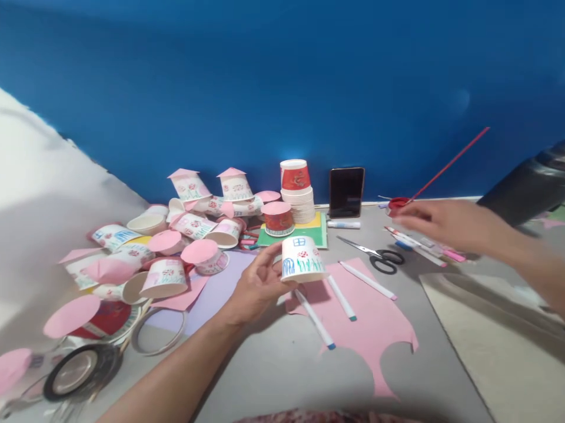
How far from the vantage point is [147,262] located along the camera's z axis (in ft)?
1.224

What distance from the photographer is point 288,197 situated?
0.415 m

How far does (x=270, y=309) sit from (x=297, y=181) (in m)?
0.315

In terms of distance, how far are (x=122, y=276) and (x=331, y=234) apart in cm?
40.8

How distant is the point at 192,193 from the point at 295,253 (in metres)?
0.280

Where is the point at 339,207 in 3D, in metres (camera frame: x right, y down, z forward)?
(0.164, -0.017, 0.525)

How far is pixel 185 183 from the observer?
0.395 meters

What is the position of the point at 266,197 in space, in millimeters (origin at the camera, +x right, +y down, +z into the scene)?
(-36, -44, 447)

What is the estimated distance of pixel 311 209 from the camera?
445mm

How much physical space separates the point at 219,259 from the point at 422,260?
39.9 centimetres

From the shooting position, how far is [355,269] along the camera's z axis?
35.6 cm

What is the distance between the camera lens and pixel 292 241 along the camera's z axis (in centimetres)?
28.0

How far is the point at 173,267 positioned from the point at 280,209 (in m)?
0.248

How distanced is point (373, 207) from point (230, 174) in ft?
1.228

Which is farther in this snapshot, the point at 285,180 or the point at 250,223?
the point at 250,223

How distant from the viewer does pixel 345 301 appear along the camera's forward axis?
30.7 centimetres

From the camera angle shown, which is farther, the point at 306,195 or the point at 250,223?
the point at 250,223

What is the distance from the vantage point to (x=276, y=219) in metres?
0.398

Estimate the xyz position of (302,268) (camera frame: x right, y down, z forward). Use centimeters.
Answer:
(2.6, 9.7, 23.9)

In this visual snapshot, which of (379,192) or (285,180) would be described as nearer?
(285,180)

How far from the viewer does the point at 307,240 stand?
28.1 centimetres
